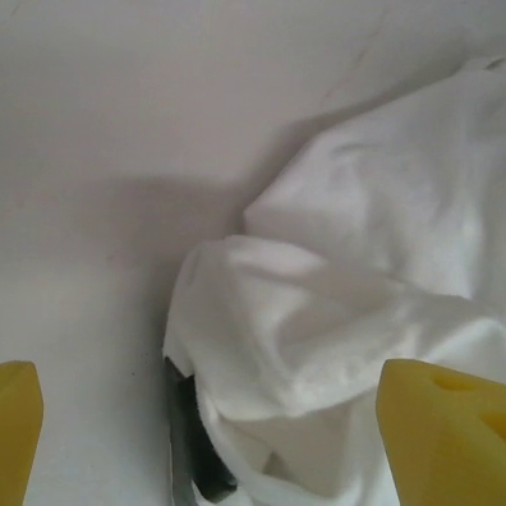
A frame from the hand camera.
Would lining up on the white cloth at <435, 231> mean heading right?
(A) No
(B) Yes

B

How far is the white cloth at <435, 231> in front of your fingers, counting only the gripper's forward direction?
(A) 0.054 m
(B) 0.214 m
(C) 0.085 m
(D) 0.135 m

D

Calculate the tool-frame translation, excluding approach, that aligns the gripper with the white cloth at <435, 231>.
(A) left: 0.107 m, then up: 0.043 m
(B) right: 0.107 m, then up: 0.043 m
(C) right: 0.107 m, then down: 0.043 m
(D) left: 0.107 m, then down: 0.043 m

C

